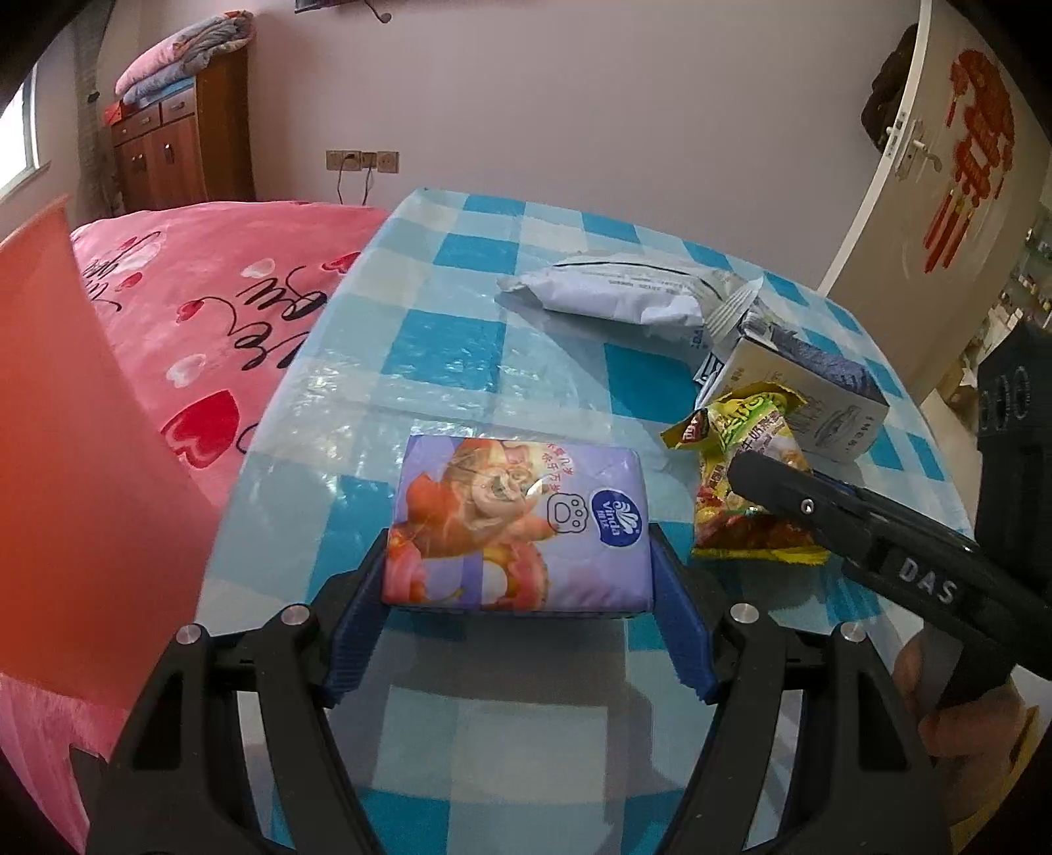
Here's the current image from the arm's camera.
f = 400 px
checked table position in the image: 461,368
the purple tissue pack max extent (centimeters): 6.9
